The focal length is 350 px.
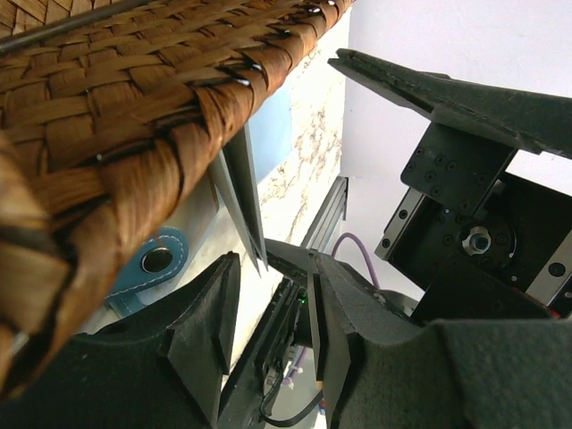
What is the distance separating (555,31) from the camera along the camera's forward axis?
44.6 cm

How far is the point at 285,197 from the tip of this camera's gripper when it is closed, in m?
0.188

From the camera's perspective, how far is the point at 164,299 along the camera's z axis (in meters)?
0.095

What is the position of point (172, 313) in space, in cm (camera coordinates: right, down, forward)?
(-2.8, 2.3, 8.5)

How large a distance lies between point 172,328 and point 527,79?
1.905ft

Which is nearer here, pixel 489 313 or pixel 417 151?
pixel 489 313

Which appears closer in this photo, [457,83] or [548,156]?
[457,83]

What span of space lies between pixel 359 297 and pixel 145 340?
5.7cm

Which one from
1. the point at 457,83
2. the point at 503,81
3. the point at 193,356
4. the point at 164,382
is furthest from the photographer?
the point at 503,81

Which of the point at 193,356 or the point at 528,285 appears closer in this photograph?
the point at 193,356

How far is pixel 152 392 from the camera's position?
0.065 meters

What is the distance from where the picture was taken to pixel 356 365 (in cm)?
6.6

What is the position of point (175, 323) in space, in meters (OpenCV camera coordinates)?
(-0.025, 0.024, 0.078)

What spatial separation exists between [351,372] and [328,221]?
501 mm

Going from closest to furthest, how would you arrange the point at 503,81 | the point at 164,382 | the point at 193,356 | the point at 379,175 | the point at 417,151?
1. the point at 164,382
2. the point at 193,356
3. the point at 417,151
4. the point at 503,81
5. the point at 379,175

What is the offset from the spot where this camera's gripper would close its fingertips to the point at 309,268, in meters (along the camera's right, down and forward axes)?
(0.016, 0.002, 0.001)

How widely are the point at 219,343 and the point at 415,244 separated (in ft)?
0.424

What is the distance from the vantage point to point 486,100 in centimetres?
13.6

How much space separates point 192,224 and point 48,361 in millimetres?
143

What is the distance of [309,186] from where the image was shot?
416mm

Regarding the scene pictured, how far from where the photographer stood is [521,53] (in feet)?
1.534

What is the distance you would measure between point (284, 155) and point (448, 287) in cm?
12.9

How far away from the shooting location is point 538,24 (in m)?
0.447

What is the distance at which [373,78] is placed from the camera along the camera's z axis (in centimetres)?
14.9

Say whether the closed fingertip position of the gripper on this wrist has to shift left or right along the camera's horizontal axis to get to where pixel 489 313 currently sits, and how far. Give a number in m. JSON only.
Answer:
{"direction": "right", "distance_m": 0.095}

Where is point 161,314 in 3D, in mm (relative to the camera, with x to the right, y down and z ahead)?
(-31, 23, 84)

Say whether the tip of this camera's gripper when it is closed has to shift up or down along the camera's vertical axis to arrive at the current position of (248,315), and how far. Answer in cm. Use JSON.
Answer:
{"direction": "down", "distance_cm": 6.0}
